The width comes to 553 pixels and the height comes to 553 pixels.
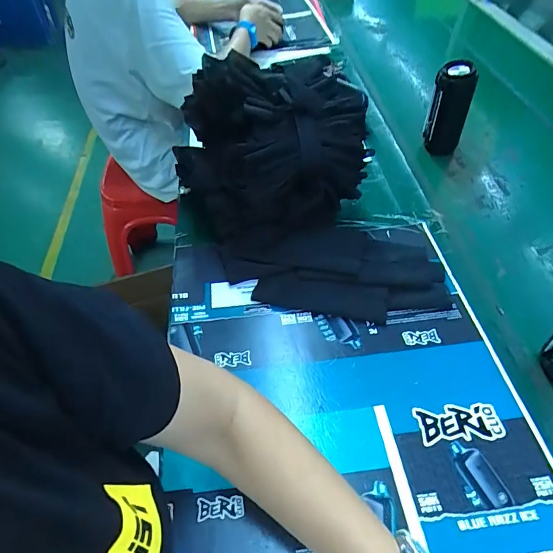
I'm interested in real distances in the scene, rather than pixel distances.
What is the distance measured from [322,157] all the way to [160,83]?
454 mm

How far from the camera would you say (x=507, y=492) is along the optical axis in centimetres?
37.1

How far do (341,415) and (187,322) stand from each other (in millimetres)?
213

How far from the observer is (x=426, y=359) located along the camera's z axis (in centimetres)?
46.2

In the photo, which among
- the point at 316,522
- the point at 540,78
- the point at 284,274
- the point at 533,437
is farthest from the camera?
the point at 540,78

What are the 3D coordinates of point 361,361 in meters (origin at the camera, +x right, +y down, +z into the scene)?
(0.098, 0.098, 0.464)

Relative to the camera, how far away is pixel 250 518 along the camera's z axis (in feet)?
1.200

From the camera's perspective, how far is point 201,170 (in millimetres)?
579

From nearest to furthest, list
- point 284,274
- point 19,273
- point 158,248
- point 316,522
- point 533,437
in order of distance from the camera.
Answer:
point 19,273, point 316,522, point 533,437, point 284,274, point 158,248

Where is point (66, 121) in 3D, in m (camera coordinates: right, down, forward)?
(-0.852, -0.629, 1.643)

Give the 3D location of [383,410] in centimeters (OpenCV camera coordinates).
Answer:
(11.3, 14.2, 42.7)

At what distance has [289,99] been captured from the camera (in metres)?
0.474

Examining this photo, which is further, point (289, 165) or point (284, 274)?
point (284, 274)

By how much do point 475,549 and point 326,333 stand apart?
24.4 cm

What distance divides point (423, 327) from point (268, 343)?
0.189 meters

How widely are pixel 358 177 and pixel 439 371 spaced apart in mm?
256

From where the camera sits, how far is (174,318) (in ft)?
1.659

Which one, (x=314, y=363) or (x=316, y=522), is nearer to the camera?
(x=316, y=522)

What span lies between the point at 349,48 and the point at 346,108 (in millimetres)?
573

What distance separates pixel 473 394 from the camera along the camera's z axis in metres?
0.430

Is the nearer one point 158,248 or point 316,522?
point 316,522

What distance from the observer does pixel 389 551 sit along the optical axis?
284 millimetres

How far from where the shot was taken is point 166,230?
4.800 ft
